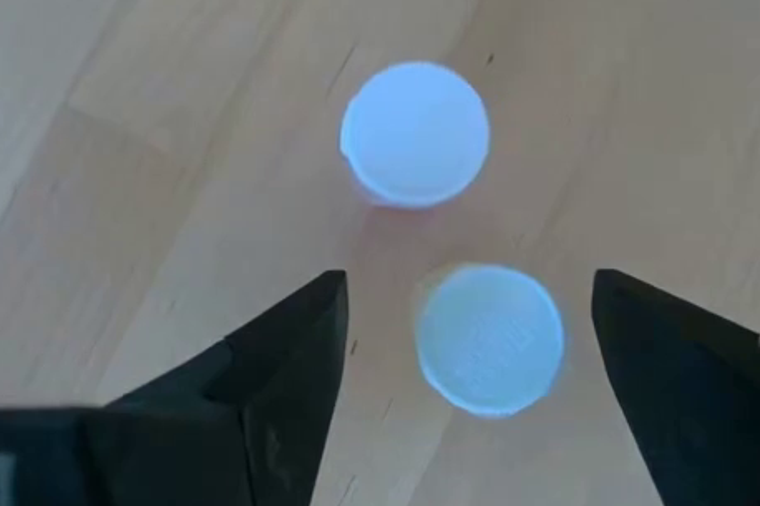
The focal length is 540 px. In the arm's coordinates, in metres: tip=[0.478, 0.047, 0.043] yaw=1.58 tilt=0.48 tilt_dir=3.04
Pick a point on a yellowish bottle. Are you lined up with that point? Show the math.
Yellowish bottle: pixel (490, 337)
Spot straight below the gripper: (466, 301)
Error right in the picture ≈ 0.002 m
Error up in the picture ≈ -0.005 m
Picture right, in the arm's axes = (cos(yaw), sin(yaw)) = (cos(1.58), sin(1.58)) = (-0.009, 1.000)
Picture up, in the arm's axes = (-sin(yaw), cos(yaw)) = (-1.000, -0.009)
Move = error right × picture right + error up × picture up = 0.002 × (-0.009, 1.000) + (-0.005) × (-1.000, -0.009) = (0.005, 0.002) m
Goal = tip + move = (0.478, 0.047) + (0.005, 0.002) = (0.483, 0.049) m
Distance to move = √(0.005² + 0.002²) = 0.005 m
Lined up (within 0.02 m)? 0.005 < 0.02, so yes
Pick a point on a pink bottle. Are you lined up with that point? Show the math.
Pink bottle: pixel (415, 135)
Spot straight below the gripper: (466, 301)
Error right in the picture ≈ -0.012 m
Error up in the picture ≈ 0.030 m
Picture right, in the arm's axes = (cos(yaw), sin(yaw)) = (cos(1.58), sin(1.58)) = (-0.009, 1.000)
Picture up, in the arm's axes = (-sin(yaw), cos(yaw)) = (-1.000, -0.009)
Move = error right × picture right + error up × picture up = -0.012 × (-0.009, 1.000) + 0.030 × (-1.000, -0.009) = (-0.030, -0.012) m
Goal = tip + move = (0.478, 0.047) + (-0.030, -0.012) = (0.448, 0.035) m
Distance to move = √((-0.030)² + (-0.012)²) = 0.032 m
Lined up (within 0.02 m)? 0.032 ≥ 0.02, so no
